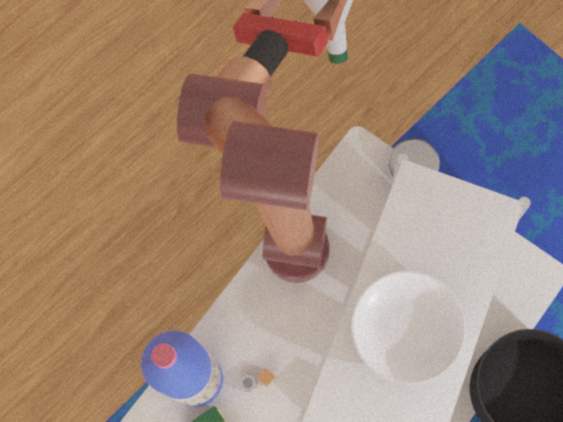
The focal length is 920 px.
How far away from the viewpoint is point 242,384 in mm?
1478

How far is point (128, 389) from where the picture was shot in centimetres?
224.5

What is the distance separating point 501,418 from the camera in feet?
4.76

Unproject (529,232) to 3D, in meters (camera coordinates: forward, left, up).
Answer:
(1.537, -0.417, -0.036)

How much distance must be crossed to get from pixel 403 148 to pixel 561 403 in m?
0.49

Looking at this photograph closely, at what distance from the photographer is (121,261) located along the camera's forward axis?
2.33 metres

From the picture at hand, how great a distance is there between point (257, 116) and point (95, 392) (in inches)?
55.67

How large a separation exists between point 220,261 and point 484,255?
42.67 inches

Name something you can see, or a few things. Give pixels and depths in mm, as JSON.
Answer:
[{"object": "block", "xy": [266, 377], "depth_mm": 1472}, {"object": "bottle", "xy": [181, 368], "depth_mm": 1232}, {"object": "bowl", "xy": [408, 327], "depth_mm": 1310}]

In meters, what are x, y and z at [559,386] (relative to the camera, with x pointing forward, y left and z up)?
(1.460, -0.444, -0.281)

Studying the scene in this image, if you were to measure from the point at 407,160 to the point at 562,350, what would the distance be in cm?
38.7

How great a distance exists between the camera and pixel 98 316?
7.542ft

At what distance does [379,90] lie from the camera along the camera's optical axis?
2.43 metres

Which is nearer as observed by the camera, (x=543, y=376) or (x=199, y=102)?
(x=199, y=102)

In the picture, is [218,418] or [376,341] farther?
[218,418]

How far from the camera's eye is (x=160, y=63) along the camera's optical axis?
248.1cm

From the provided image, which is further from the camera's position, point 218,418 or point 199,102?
point 218,418

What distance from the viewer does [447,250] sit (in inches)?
52.85
